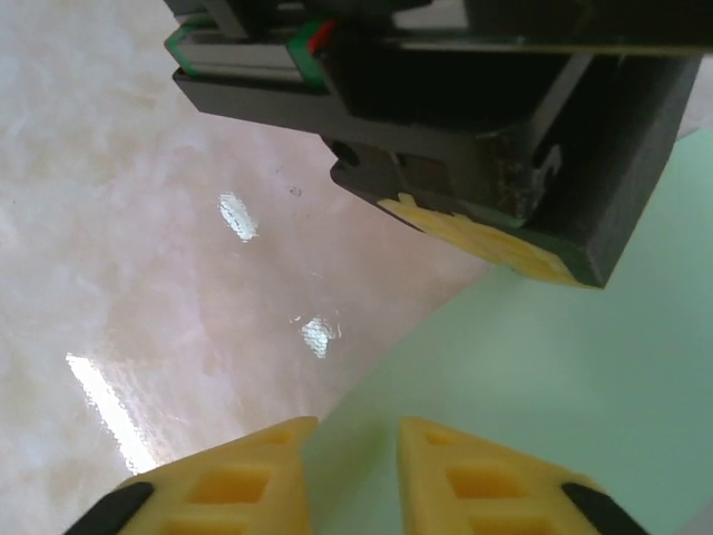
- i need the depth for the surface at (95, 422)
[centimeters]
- Depth: 14 cm.
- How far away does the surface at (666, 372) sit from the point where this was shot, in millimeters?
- It's 142 mm away.
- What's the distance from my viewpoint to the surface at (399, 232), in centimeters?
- Maybe 15 cm.
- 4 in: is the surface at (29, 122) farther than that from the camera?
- Yes
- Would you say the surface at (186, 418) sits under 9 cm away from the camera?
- No
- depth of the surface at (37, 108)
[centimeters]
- It's about 16 cm away.
